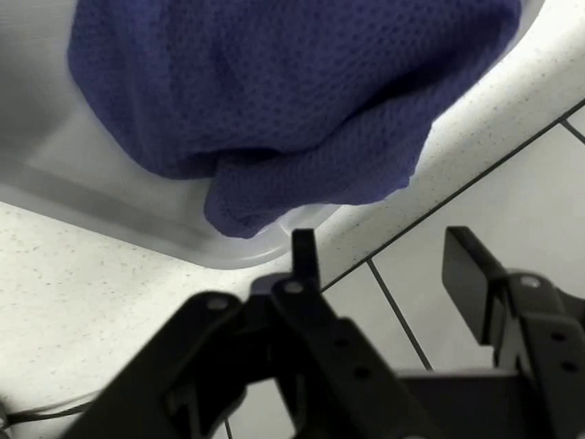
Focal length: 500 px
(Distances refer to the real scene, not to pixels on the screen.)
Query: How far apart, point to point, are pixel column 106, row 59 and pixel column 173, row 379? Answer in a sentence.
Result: Between pixel column 106, row 59 and pixel column 173, row 379, the distance is 18 cm.
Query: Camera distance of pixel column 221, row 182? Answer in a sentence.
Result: In camera coordinates, pixel column 221, row 182 has a depth of 29 cm.
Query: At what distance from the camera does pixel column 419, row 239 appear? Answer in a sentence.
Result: From the viewpoint of this photo, pixel column 419, row 239 is 45 cm away.
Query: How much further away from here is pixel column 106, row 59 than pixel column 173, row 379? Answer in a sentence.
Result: The depth gap between pixel column 173, row 379 and the farther pixel column 106, row 59 is 13 cm.
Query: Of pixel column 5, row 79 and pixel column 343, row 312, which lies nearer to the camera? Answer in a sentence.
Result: Of pixel column 5, row 79 and pixel column 343, row 312, the one in front from the camera's view is pixel column 5, row 79.
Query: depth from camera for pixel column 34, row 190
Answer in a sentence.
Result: The range from the camera to pixel column 34, row 190 is 29 cm.
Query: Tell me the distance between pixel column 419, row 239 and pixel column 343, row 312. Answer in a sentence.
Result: The segment joining pixel column 419, row 239 and pixel column 343, row 312 has a length of 10 cm.
